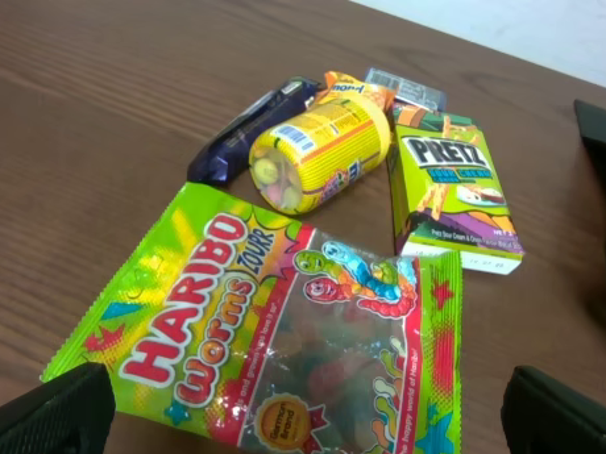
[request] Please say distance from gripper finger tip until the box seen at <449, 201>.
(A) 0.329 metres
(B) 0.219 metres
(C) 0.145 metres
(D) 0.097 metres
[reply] (B)
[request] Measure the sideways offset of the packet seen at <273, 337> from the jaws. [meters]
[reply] Left: 0.015 metres.
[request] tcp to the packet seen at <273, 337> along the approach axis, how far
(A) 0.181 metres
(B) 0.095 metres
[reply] (B)
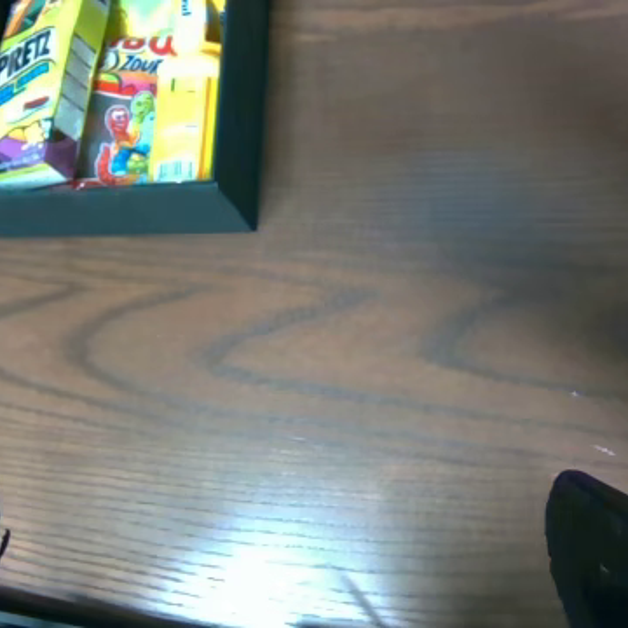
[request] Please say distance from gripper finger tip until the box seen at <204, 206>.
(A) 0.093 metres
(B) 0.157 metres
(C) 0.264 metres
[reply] (C)
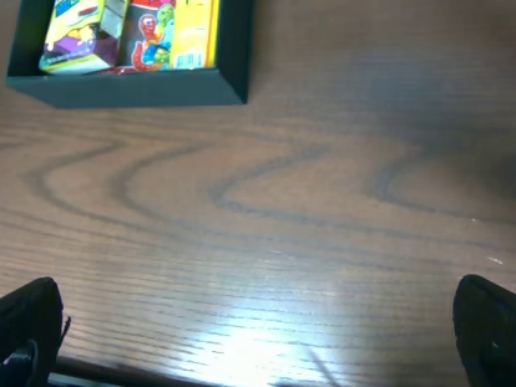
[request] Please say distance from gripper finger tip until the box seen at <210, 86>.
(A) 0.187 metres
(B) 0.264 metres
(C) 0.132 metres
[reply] (B)
